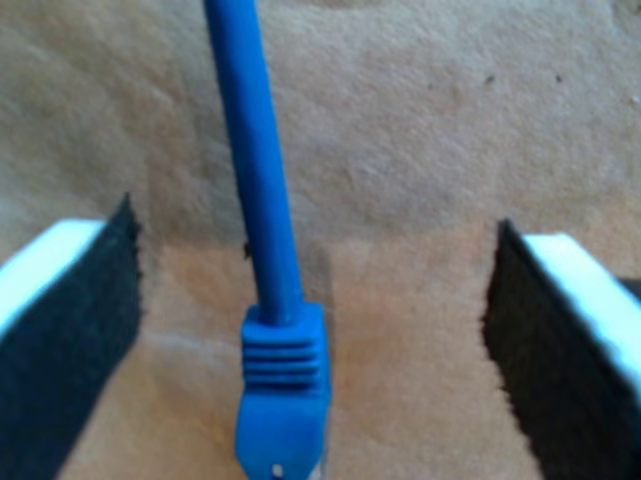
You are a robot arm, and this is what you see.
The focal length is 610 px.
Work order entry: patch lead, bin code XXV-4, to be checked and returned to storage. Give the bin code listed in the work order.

Bin code XXV-4

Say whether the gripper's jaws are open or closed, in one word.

Open

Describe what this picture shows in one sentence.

A blue cable with a ridged blue connector boot lies on a brown, paper-like surface between two dark, rough-textured gripper pads.

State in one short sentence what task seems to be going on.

The gripper seems to be lining up to grasp the blue cable by its connector end.

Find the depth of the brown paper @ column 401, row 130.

98 mm, roughly.

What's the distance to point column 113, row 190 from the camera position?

About 99 mm from the camera.

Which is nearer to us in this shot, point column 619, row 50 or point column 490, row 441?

Point column 619, row 50.

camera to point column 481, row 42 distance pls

The camera is 94 mm from point column 481, row 42.

